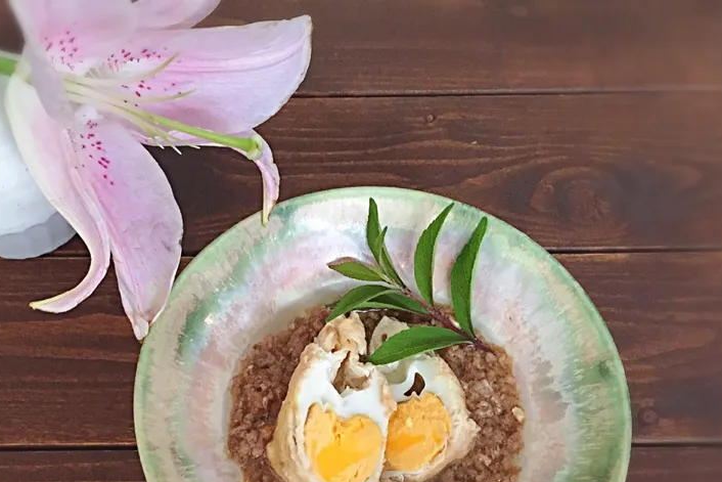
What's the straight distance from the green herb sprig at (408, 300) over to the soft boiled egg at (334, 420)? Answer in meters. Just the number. 0.051
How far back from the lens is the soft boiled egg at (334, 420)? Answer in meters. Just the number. 0.354
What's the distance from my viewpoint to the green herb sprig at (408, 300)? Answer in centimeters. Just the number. 36.5
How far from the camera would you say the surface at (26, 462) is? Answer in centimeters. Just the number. 38.2
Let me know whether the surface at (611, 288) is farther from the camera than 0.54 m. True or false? false
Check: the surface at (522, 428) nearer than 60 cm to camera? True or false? true
